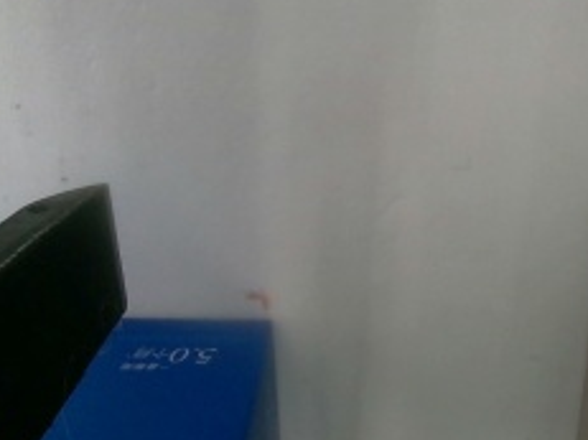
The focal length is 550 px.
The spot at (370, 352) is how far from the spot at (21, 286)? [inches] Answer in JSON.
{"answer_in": 7.7}

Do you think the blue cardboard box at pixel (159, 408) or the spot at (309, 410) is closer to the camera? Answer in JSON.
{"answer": "blue cardboard box at pixel (159, 408)"}

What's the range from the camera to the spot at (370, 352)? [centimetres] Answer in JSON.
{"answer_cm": 24.9}

